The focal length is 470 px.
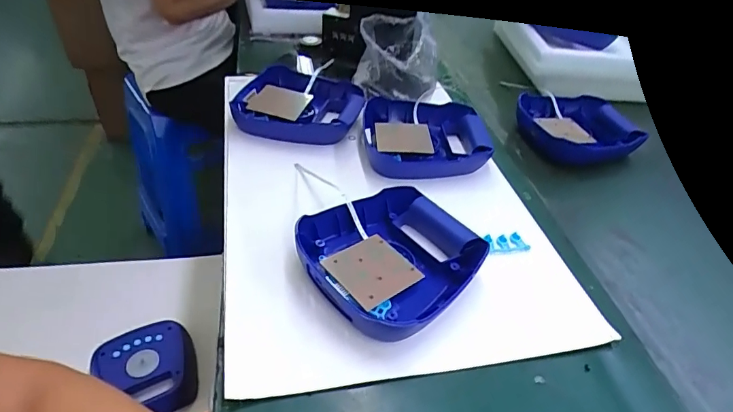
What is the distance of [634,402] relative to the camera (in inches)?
16.43

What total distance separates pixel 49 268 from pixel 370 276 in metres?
0.850

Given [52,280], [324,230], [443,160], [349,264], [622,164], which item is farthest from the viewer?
[52,280]

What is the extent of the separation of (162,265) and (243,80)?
0.478 meters

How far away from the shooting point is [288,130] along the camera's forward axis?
0.655m

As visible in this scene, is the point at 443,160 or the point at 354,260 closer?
the point at 354,260

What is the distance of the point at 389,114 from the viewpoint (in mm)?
729

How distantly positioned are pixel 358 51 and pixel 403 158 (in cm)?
32.6

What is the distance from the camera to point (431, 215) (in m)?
0.541

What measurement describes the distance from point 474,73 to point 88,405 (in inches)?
35.69

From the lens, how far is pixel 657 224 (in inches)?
25.88

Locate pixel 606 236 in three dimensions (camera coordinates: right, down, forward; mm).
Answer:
(318, 41, 620)

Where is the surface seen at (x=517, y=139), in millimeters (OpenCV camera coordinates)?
(249, -109, 772)

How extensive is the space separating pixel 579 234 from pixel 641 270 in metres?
0.081

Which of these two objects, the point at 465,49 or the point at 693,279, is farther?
the point at 465,49

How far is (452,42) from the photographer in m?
1.001

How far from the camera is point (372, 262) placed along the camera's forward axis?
48.7 centimetres

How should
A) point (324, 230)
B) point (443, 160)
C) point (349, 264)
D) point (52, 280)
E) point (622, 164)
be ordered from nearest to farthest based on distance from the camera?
1. point (349, 264)
2. point (324, 230)
3. point (443, 160)
4. point (622, 164)
5. point (52, 280)

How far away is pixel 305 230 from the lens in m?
0.508

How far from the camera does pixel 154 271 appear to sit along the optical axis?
3.388ft

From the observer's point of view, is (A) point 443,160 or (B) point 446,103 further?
(B) point 446,103

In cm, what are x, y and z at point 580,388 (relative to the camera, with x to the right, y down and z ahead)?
(19.4, 16.6, 42.5)

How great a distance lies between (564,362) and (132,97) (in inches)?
45.94
